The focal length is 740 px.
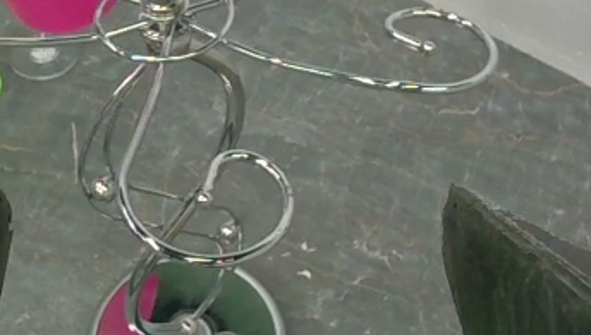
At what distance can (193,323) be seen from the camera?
52.4cm

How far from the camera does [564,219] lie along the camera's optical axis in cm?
65.0

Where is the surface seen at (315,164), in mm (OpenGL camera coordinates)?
(16, 4, -662)

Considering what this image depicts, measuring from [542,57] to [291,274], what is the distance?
14.74 inches

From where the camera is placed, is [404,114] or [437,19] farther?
[437,19]

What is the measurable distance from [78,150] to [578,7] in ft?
1.610

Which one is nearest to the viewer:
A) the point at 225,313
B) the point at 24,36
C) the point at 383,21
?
the point at 225,313

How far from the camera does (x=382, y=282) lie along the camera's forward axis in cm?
59.7

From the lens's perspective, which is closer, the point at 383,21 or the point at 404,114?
the point at 404,114

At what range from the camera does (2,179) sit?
2.042 ft

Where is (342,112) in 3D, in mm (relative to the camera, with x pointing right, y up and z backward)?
(43, 52, -703)

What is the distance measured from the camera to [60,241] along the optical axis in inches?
23.32

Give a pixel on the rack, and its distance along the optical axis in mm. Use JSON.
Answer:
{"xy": [169, 21], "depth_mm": 288}

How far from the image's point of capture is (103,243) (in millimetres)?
594

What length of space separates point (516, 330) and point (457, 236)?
0.101ft

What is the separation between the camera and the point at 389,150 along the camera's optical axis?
0.678 meters

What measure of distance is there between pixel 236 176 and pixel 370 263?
13.7cm

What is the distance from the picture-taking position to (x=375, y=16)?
790 mm
